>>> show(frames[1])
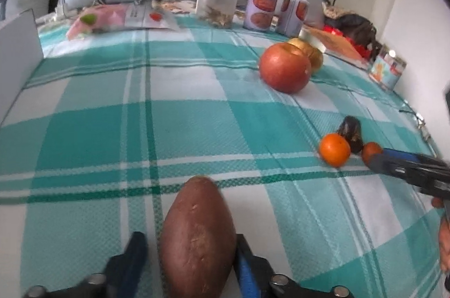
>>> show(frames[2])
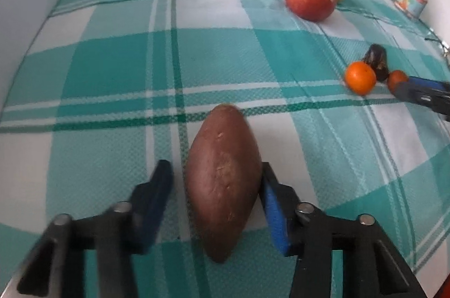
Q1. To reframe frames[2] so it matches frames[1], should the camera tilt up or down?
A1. up

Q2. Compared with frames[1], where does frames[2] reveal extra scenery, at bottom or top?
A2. bottom

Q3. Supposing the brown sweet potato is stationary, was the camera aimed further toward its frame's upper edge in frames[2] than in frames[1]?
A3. no

